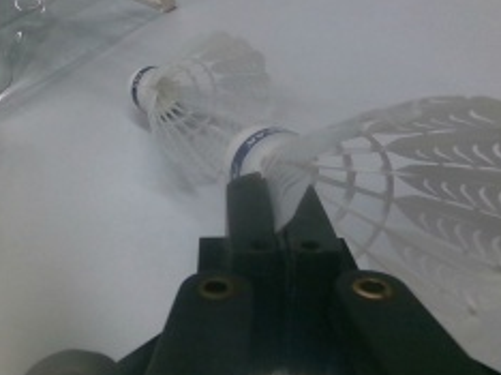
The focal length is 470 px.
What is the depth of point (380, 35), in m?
0.28
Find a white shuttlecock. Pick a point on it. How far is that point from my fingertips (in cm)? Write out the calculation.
Where the fingertips would meet: at (261, 210), depth ≈ 11.2 cm
White shuttlecock: at (200, 95), depth ≈ 23.3 cm
Ahead = object depth − fingertip depth = 23.3 − 11.2 = 12.1 cm
Right of the fingertips ≈ -2.1 cm
Down from the fingertips ≈ -5.1 cm
Straight-line distance = √(ahead² + right² + down²) = √(12.1² + (-2.1)² + (-5.1)²) = 13.3 cm
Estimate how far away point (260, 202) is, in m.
0.10
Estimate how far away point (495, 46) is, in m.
0.25
